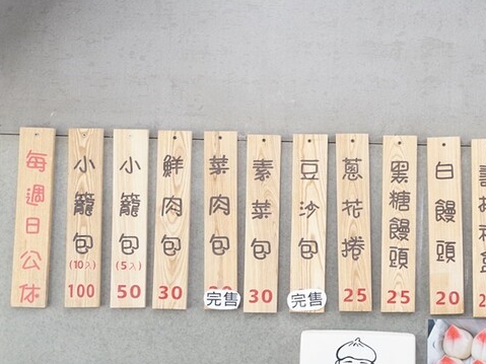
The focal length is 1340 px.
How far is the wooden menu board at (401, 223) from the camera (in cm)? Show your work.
Endpoints: (400, 135), (397, 312)
Actual size ≈ 35.2 cm
Size in the image = √((400 − 397)² + (312 − 135)²) = 177 px
Distance from the camera = focal length × actual size ÷ size in the image = 1340 × 35.2 ÷ 177 = 266.5 cm
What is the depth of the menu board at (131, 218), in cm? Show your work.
Endpoints: (131, 129), (128, 308)
Actual size ≈ 37.3 cm
Size in the image = √((131 − 128)² + (308 − 129)²) = 179 px
Distance from the camera = focal length × actual size ÷ size in the image = 1340 × 37.3 ÷ 179 = 279.2 cm
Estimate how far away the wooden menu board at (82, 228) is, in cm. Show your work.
Endpoints: (85, 127), (82, 308)
Actual size ≈ 35.8 cm
Size in the image = √((85 − 82)² + (308 − 127)²) = 181 px
Distance from the camera = focal length × actual size ÷ size in the image = 1340 × 35.8 ÷ 181 = 265.0 cm
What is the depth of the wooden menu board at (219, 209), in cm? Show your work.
Endpoints: (214, 131), (214, 308)
Actual size ≈ 36.7 cm
Size in the image = 308 − 131 = 177 px
Distance from the camera = focal length × actual size ÷ size in the image = 1340 × 36.7 ÷ 177 = 277.8 cm
